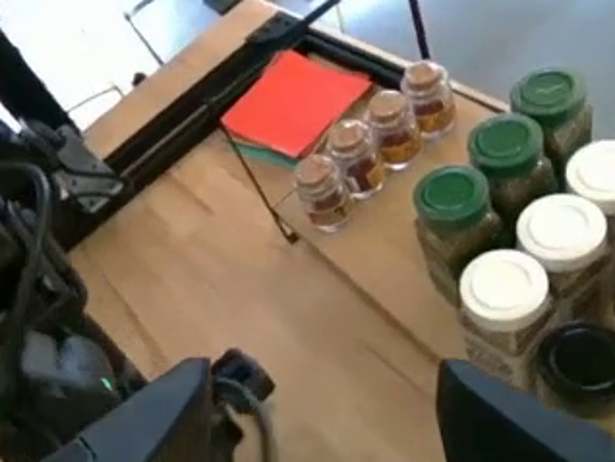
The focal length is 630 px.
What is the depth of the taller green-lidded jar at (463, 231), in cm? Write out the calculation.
Actual span: about 5.1 cm
Edges: (419, 244), (499, 221)
Span in the image = sqrt((499 - 419)^2 + (244 - 221)^2) = 83 px
Depth = focal length * actual span / span in the image = 630 * 5.1 / 83 = 38.7 cm
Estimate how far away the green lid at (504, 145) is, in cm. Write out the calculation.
Actual span: about 4.3 cm
Edges: (468, 145), (542, 145)
Span in the image = 542 - 468 = 74 px
Depth = focal length * actual span / span in the image = 630 * 4.3 / 74 = 36.6 cm
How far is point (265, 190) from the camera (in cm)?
65.8
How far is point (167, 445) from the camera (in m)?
0.076
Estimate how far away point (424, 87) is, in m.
0.521
